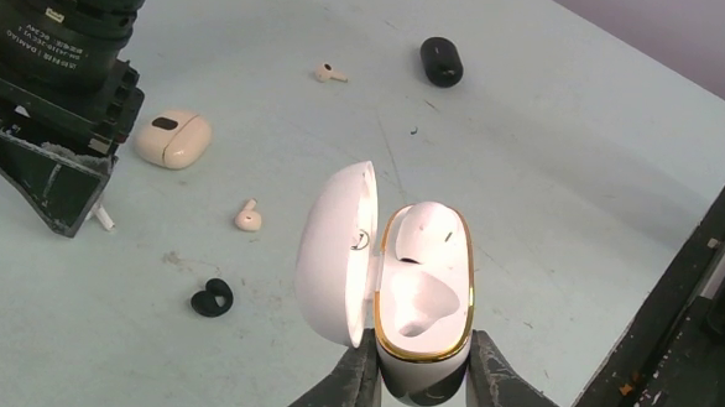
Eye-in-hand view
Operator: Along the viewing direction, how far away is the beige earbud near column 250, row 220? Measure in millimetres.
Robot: Around 381 millimetres.
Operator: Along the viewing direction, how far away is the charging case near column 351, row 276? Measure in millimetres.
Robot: Around 112 millimetres.
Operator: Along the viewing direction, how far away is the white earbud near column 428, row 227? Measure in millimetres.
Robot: Around 132 millimetres.
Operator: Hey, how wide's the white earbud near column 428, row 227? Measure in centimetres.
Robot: Something like 1.4 centimetres.
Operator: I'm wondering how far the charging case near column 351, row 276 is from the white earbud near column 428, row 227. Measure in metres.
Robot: approx 0.028 metres
